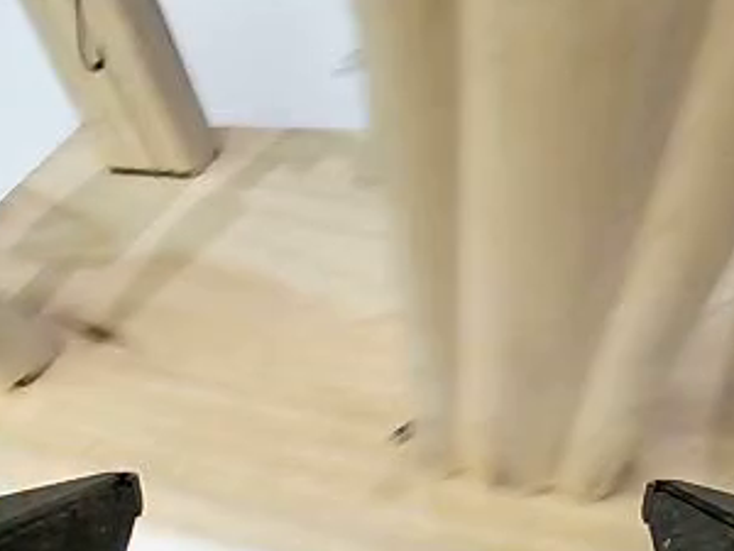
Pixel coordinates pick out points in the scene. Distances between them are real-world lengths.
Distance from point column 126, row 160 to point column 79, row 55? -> Between point column 79, row 55 and point column 126, row 160, the distance is 3.4 cm.
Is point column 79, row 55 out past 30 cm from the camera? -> no
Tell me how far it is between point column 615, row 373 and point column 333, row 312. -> Point column 333, row 312 lies at a distance from point column 615, row 373 of about 9.5 cm.
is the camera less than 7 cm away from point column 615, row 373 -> no
